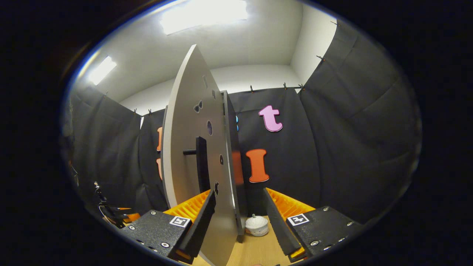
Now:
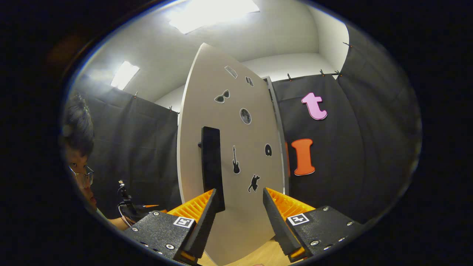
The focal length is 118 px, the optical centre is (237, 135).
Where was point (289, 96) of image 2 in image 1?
[247, 108]
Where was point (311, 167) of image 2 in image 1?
[265, 175]
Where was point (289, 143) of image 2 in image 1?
[242, 153]
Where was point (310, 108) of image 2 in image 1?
[266, 120]
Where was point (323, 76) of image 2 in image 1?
[285, 89]
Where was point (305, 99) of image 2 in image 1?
[263, 112]
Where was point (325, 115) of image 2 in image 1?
[280, 127]
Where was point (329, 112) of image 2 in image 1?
[285, 125]
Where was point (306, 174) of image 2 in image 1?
[260, 181]
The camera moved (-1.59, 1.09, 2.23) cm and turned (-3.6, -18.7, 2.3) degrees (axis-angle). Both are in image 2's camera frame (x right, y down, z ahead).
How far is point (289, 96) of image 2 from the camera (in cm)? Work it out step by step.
Same point in image 1: (247, 108)
Lens distortion: too large to triangulate
Depth ≈ 38.6 cm
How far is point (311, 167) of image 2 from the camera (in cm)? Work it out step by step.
Same point in image 1: (265, 175)
Lens distortion: too large to triangulate
Depth ≈ 28.3 cm
